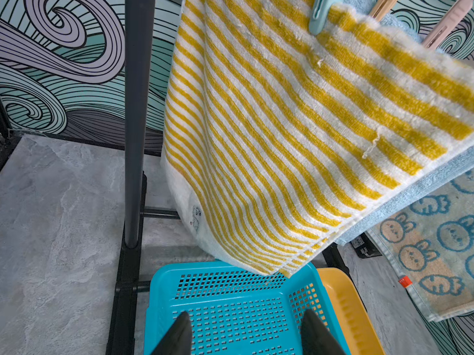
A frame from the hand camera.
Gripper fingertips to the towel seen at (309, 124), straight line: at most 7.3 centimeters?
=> Nope
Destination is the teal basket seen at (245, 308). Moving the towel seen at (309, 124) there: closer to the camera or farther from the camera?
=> farther
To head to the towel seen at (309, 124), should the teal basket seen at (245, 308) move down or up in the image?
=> up
